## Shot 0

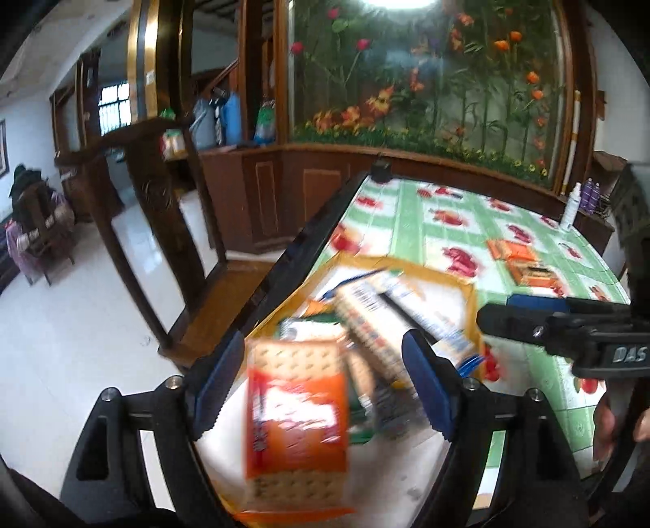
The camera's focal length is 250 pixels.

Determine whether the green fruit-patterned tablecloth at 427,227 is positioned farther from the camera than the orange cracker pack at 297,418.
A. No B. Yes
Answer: B
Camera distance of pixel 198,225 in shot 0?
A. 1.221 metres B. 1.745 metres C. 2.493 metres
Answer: B
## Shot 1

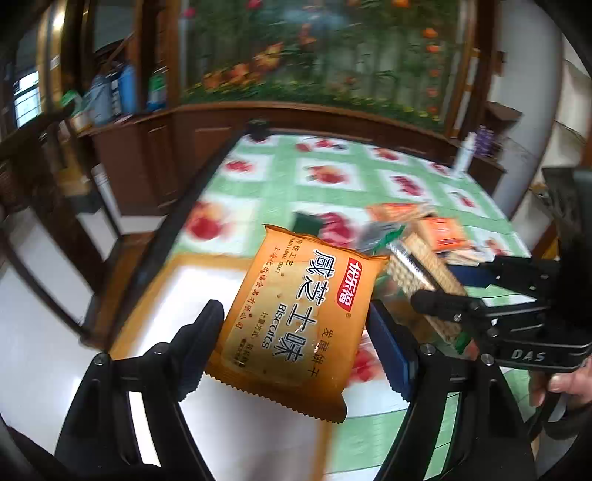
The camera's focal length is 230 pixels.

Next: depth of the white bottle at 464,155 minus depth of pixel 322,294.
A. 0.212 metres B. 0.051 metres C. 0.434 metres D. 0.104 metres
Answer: C
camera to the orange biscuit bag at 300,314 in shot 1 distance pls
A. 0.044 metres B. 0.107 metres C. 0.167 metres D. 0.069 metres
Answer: B
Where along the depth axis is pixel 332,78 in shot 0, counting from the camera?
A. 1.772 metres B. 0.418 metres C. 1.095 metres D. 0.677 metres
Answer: C
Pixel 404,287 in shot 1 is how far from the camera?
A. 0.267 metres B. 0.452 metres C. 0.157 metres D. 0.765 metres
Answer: C
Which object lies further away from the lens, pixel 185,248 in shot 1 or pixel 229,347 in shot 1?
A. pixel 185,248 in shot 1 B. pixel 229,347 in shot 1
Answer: A
